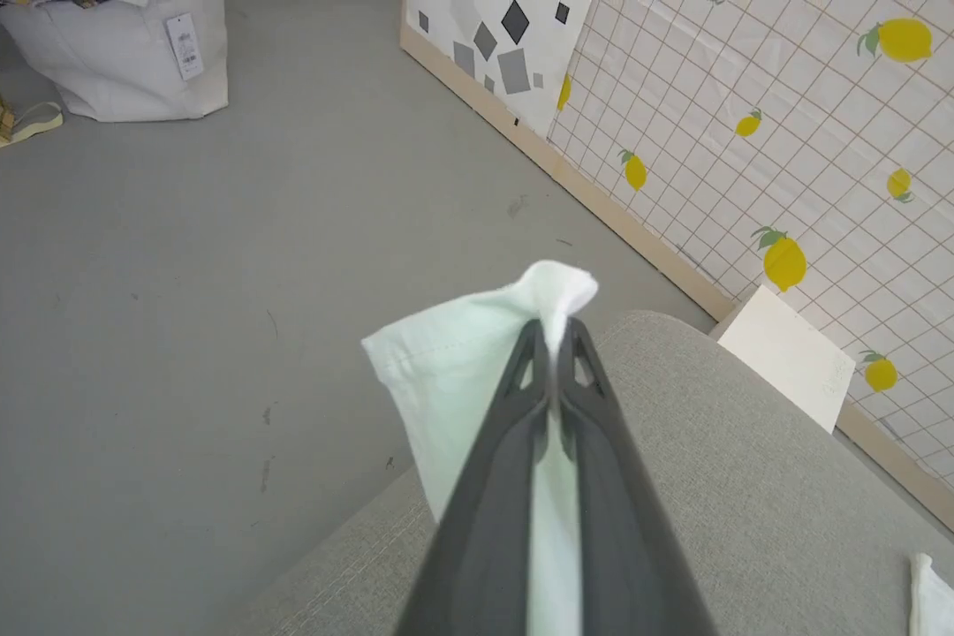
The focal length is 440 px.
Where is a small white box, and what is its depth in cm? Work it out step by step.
Position in the image: (764, 332)
Edges: (735, 309), (843, 397)
Size in the image = √((843 − 735)² + (397 − 309)²) = 139 px
Real size ≈ 22.9 cm
Depth = focal length × real size / size in the image = 440 × 22.9 / 139 = 72.5 cm
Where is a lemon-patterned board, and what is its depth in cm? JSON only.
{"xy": [846, 151], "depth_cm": 66.2}
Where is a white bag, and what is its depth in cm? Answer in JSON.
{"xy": [97, 47], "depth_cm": 75.5}
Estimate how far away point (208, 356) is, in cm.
63.7
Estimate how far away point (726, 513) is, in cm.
31.0
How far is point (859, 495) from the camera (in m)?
0.353
